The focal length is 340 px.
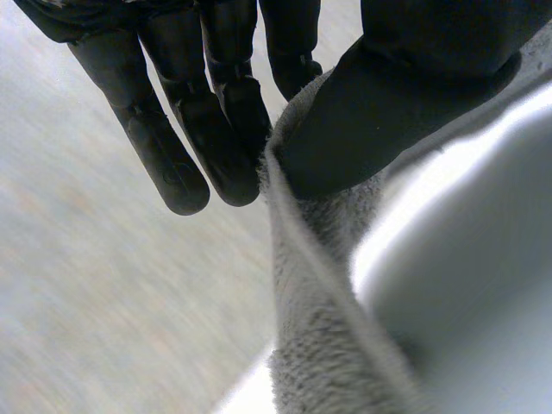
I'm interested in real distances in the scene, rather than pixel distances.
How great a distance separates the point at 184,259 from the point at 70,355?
214 mm

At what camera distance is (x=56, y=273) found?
1.672ft

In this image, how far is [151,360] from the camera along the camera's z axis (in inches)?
20.89

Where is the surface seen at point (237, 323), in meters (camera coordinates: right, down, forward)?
(-0.067, 0.194, 0.581)

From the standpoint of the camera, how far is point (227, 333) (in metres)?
0.573

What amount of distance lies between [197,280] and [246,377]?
18.1 centimetres

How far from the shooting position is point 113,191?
553 mm

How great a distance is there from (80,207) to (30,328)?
18.8cm

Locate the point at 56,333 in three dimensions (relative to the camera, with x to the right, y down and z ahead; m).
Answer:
(-0.327, 0.183, 0.497)

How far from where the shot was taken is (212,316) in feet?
1.870

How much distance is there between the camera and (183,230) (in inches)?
22.76

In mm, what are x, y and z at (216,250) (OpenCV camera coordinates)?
(-104, 71, 590)

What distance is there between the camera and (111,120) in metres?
0.573

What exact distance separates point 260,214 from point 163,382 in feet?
1.045

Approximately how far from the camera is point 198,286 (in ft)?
1.872

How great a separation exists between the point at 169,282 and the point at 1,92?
401 millimetres

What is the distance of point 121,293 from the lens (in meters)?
0.532

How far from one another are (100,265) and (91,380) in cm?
17.1
